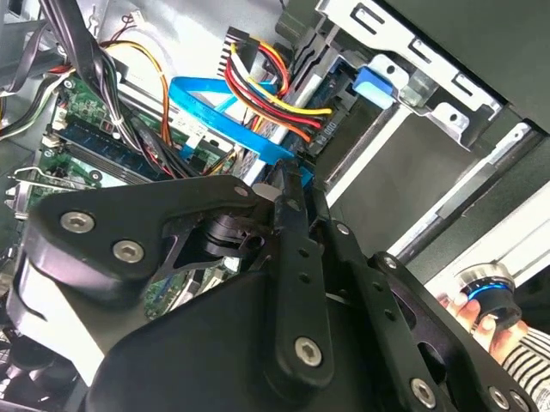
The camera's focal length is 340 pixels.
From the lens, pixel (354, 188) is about 288 mm away.
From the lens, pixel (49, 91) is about 273 mm away.
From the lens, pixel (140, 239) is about 74 mm away.
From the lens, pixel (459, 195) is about 153 mm away.
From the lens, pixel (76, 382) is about 319 mm away.
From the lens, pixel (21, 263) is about 69 mm away.
